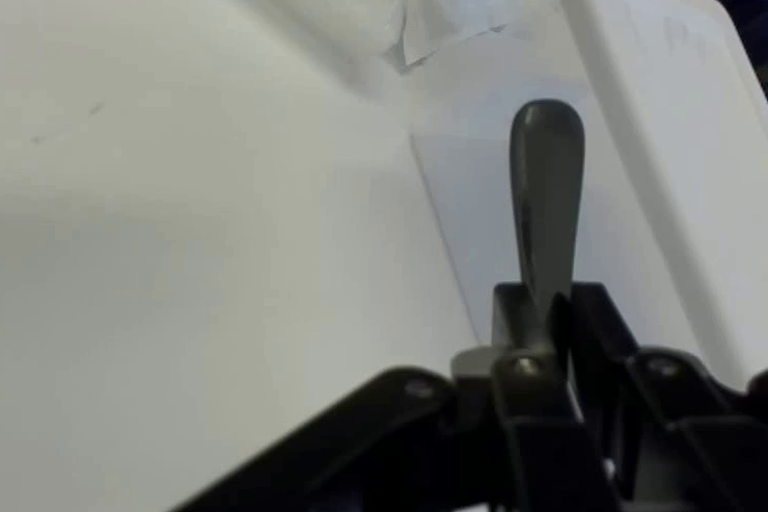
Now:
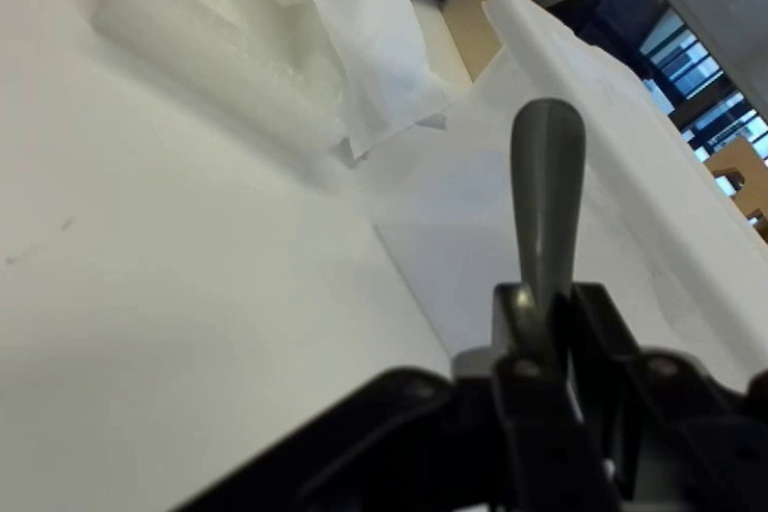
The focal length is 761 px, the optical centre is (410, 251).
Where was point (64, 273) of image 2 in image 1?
[84, 155]
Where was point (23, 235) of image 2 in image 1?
[51, 117]
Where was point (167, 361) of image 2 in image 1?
[165, 246]
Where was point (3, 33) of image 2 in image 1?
out of view
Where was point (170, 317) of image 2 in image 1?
[177, 205]
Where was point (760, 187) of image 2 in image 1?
out of view
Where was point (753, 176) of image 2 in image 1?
out of view
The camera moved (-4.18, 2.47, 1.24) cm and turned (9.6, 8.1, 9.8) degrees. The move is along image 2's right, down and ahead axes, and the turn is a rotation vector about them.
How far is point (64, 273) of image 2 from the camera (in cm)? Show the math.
Match in image 1: (84, 155)
Lens distortion: small
Without the rotation = (84, 155) rotated by (-9.6, -8.1, -9.8) degrees = (-53, 351)
Parallax in x = -53 - 64 = -117 px
Pixels from centre = -53 - 410 = -463 px
Depth = (focal length * move right - pixels from centre * move ahead) / parallax = (761 * (-4.18) - (-463) * 1.24) / (-117) = (-3180.98 - (-574.12)) / (-117) = -2606.86 / (-117) = 22.3 cm
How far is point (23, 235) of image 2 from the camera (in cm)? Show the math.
Match in image 1: (51, 117)
Lens distortion: small
Without the rotation = (51, 117) rotated by (-9.6, -8.1, -9.8) degrees = (-95, 317)
Parallax in x = -95 - 23 = -118 px
Pixels from centre = -95 - 410 = -505 px
Depth = (focal length * move right - pixels from centre * move ahead) / parallax = (761 * (-4.18) - (-505) * 1.24) / (-118) = (-3180.98 - (-626.2)) / (-118) = -2554.78 / (-118) = 21.7 cm
